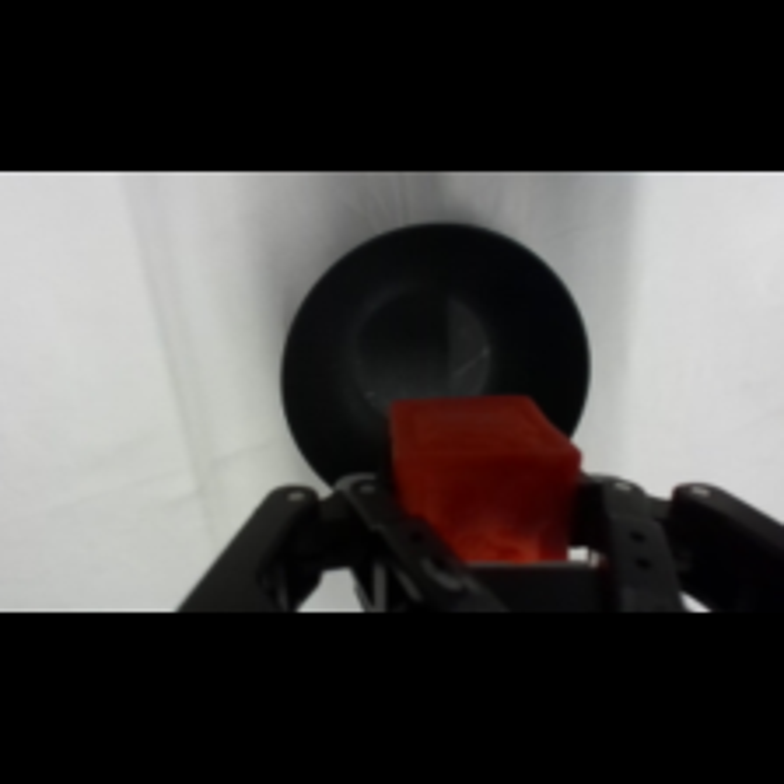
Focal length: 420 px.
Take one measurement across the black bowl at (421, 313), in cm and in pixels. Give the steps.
True size: about 16.5 cm
Edge pixels: (285, 372), (576, 312)
Size in pixels = sqrt((576 - 285)^2 + (372 - 312)^2) = 297 px
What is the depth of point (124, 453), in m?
0.307
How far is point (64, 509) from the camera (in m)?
0.317
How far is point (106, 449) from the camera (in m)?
0.305
